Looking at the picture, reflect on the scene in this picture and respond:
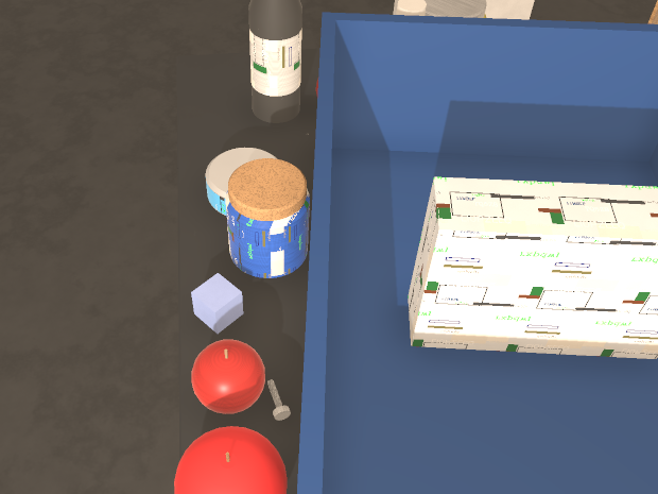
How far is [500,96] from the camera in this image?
0.796m

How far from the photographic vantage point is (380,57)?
0.762 m

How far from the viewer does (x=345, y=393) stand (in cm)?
63.4

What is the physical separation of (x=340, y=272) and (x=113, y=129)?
1.593 metres

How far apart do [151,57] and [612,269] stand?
6.832 ft

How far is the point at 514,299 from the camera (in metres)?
0.612

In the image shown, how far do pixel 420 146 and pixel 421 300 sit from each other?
28.4 centimetres

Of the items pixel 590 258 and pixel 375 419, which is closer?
pixel 590 258

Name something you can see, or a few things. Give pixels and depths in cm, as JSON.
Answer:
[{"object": "block", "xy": [218, 303], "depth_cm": 65.4}, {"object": "jar", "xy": [267, 218], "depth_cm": 65.4}, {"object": "bolt", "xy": [279, 409], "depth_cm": 60.7}, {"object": "box", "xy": [564, 266], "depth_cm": 57.8}]

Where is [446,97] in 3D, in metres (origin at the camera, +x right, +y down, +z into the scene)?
(0.128, -0.163, 0.798)

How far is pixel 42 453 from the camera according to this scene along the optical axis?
1.435m

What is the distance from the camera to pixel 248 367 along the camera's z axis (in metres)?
0.588

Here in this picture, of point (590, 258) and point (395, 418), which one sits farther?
point (395, 418)

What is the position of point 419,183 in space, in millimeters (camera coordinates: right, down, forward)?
(102, -72, 820)

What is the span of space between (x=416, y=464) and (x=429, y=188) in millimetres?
331

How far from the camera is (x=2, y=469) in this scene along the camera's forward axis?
1.408 meters

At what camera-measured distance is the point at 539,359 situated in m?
0.668
